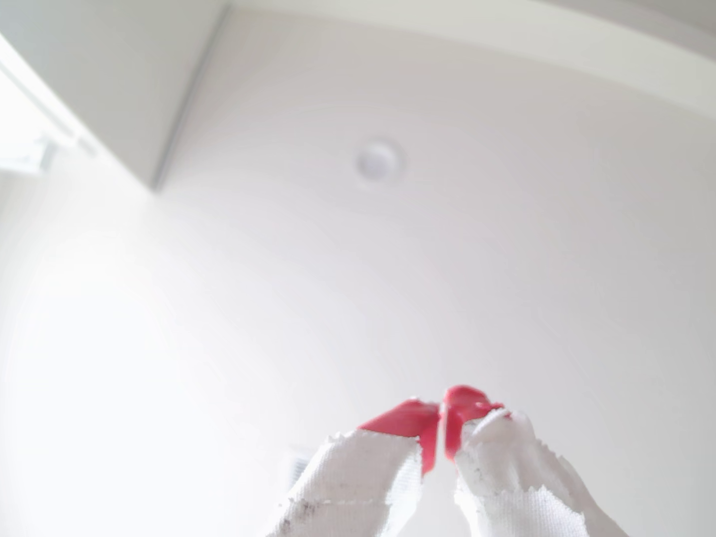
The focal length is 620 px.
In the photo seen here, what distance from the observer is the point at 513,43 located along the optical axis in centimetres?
52.2

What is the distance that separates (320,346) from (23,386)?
1.040 ft

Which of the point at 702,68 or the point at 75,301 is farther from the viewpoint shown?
the point at 75,301

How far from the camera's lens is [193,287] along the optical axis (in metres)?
0.52

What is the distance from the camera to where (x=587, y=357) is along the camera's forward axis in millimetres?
495

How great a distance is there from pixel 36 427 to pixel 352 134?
16.71 inches

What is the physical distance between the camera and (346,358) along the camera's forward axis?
0.50 metres

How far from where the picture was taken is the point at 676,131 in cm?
51.5

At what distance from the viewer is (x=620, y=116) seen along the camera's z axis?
0.52 meters

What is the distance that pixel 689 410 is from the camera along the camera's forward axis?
483 millimetres

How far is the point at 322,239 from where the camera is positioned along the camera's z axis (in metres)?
0.52

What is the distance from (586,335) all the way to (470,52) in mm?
278

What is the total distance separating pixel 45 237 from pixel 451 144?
0.40m

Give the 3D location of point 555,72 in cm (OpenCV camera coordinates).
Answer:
(18.3, -18.7, 52.7)

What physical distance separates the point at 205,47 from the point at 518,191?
321 mm

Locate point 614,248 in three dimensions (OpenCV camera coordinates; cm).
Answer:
(22.5, -1.8, 50.4)

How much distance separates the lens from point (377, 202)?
51.9 centimetres

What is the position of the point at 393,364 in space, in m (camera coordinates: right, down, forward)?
(0.028, 0.079, 0.502)

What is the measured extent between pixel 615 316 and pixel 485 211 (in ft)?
0.49
